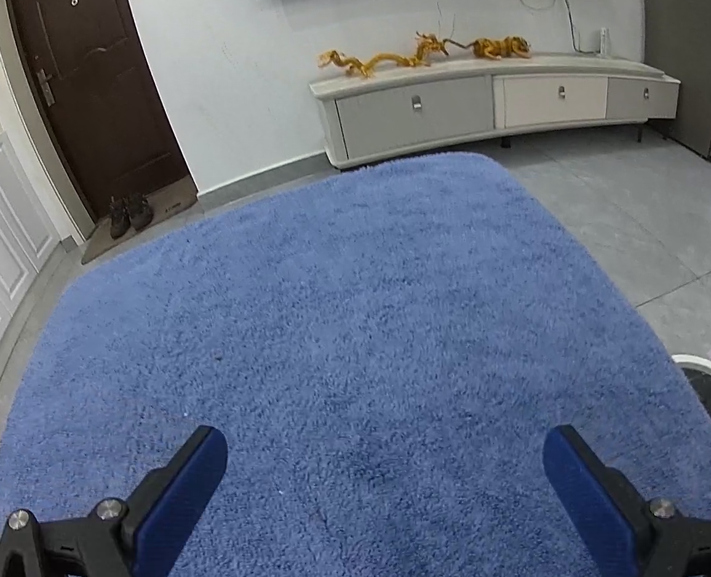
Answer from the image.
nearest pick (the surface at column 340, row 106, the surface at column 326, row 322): the surface at column 326, row 322
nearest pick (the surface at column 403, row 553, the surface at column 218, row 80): the surface at column 403, row 553
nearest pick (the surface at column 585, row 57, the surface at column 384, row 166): the surface at column 384, row 166
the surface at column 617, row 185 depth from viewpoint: 1.154 m
